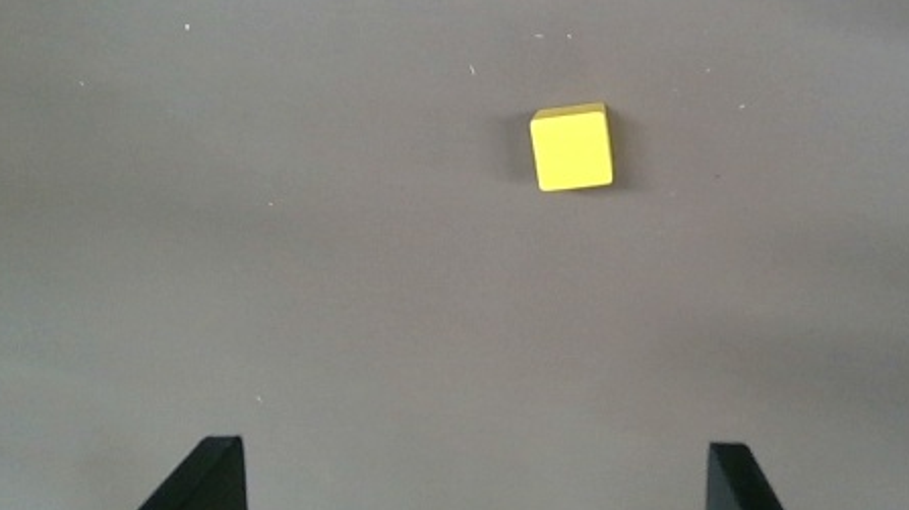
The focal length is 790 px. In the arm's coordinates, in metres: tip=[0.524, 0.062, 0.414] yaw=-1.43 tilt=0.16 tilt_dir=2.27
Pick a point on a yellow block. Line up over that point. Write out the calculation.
Yellow block: at (568, 137)
Where the gripper would land: (589, 155)
Offset right in the picture ≈ -0.014 m
Offset up in the picture ≈ 0.012 m
Picture right, in the arm's axes = (cos(yaw), sin(yaw)) = (cos(-1.43), sin(-1.43)) = (0.140, -0.990)
Picture up, in the arm's axes = (-sin(yaw), cos(yaw)) = (0.990, 0.140)
Move = offset right · picture right + offset up · picture up = -0.014 · (0.140, -0.990) + 0.012 · (0.990, 0.140) = (0.010, 0.016) m
Goal = tip + move = (0.524, 0.062) + (0.010, 0.016) = (0.534, 0.078) m
Distance to move = √(0.010² + 0.016²) = 0.019 m
Already lined up (within 0.02 m)? 0.019 < 0.02, so yes
